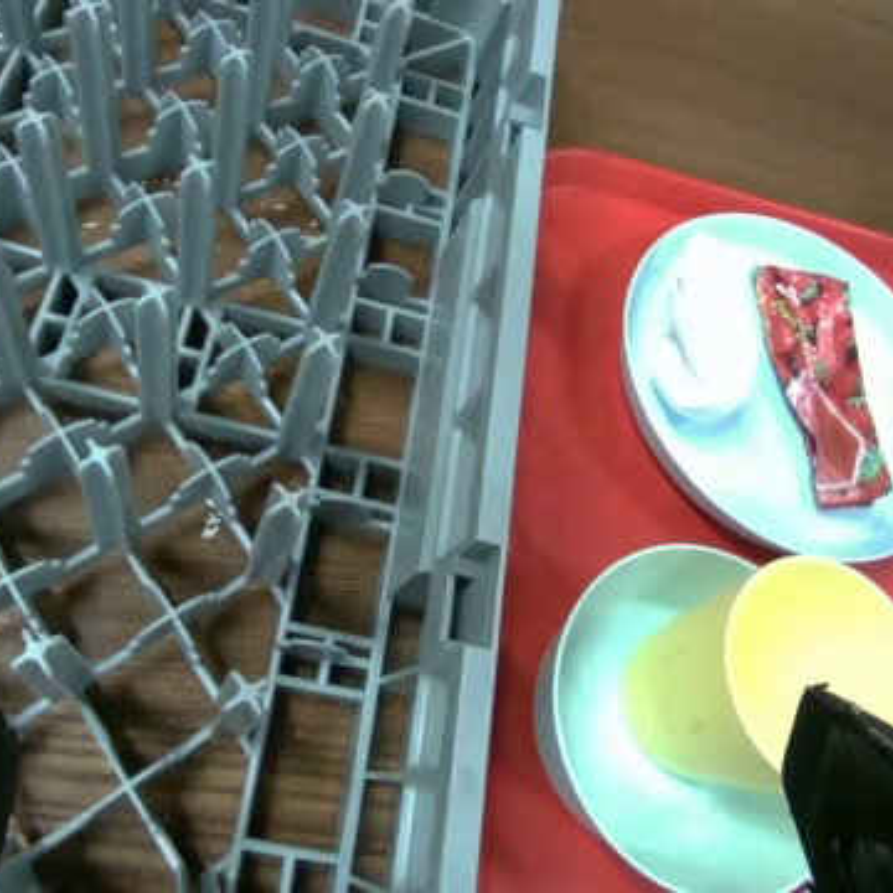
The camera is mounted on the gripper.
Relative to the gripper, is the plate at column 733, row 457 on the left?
No.
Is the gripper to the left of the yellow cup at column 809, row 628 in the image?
Yes.
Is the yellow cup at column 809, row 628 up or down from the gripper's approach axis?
Down.
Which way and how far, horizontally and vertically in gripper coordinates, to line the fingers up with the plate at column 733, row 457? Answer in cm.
Right by 15.5 cm, down by 9.6 cm.
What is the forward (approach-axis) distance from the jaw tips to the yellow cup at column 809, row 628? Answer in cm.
13.3 cm.
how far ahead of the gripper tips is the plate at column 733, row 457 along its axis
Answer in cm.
26.3 cm.
